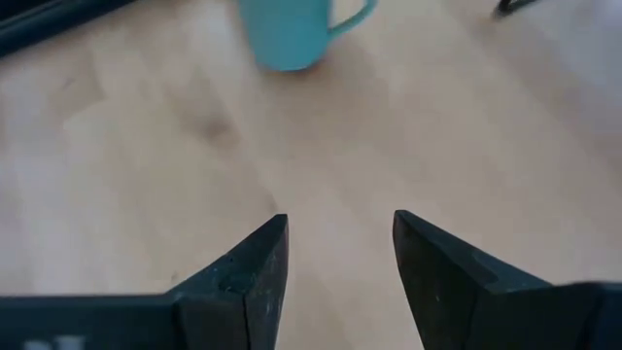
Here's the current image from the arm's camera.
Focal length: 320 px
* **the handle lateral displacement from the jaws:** Right 1.1 inches.
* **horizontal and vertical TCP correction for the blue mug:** Left 1.0 inches, then up 2.8 inches.
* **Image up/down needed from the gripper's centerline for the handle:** Up.
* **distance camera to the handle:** 10.6 inches.
